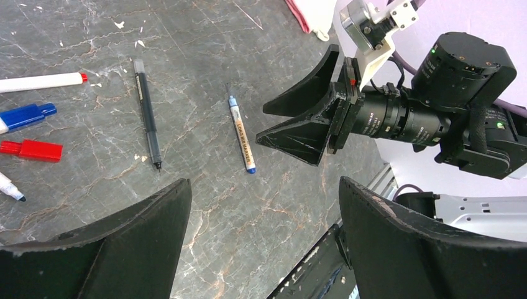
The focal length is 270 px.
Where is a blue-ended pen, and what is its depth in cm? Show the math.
Location: (235, 110)
Opposite edges: (228, 83), (252, 173)
Size in pixels = sqrt((252 - 228)^2 + (173 - 83)^2) = 93 px
Real size: about 12.9 cm
Depth = focal length * real size / size in pixels = 270 * 12.9 / 93 = 37.5 cm
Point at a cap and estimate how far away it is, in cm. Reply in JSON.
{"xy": [33, 149], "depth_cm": 19.3}
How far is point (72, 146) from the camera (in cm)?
22.2
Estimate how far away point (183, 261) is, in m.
0.266
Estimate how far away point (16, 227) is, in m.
0.186
